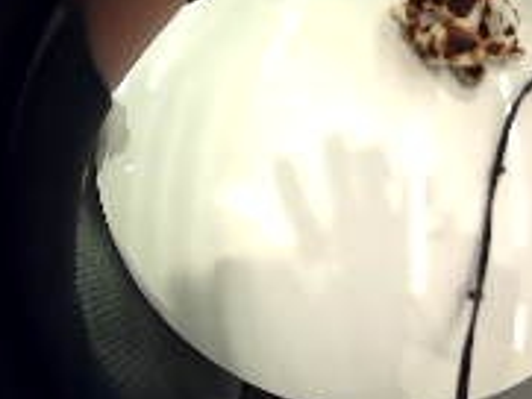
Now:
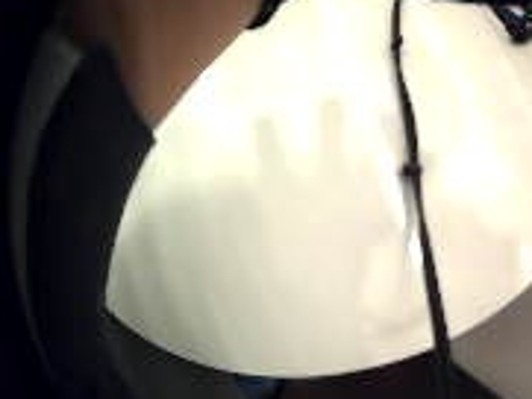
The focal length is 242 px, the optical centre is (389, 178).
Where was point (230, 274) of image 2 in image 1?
[296, 334]
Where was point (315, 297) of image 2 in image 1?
[359, 366]
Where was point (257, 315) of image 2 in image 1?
[308, 366]
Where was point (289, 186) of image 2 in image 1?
[368, 284]
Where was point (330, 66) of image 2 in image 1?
[432, 176]
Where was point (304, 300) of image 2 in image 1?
[350, 366]
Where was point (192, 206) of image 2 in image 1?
[274, 274]
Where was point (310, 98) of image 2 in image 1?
[406, 207]
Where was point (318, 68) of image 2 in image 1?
[421, 176]
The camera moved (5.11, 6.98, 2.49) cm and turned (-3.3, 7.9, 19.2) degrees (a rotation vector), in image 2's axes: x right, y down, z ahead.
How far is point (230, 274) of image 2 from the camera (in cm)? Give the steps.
In image 1: (296, 334)
Lens distortion: too large to triangulate
Depth: about 12.3 cm
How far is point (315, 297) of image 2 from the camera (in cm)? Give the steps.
In image 1: (359, 366)
Lens distortion: too large to triangulate
Depth: about 13.6 cm
